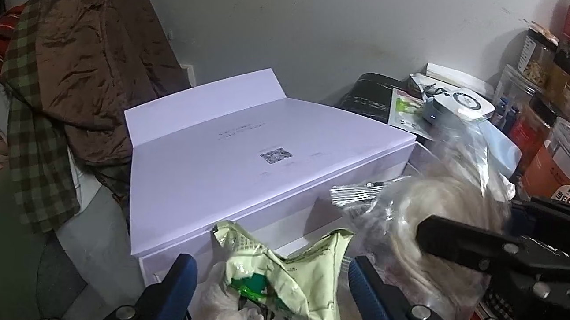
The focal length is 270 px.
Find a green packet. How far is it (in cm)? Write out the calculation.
Location: (299, 285)
Edge pixels: (224, 273), (337, 283)
Apparent size = √((337 − 224)² + (283 − 273)²) = 113 px
Actual size ≈ 4.5 cm
Distance from the camera = focal length × actual size / apparent size = 270 × 4.5 / 113 = 10.8 cm
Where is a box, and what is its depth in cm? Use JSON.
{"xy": [230, 148], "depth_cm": 22.7}
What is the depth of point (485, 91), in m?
0.321
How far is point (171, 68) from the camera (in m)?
0.588
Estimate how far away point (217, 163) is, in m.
0.207
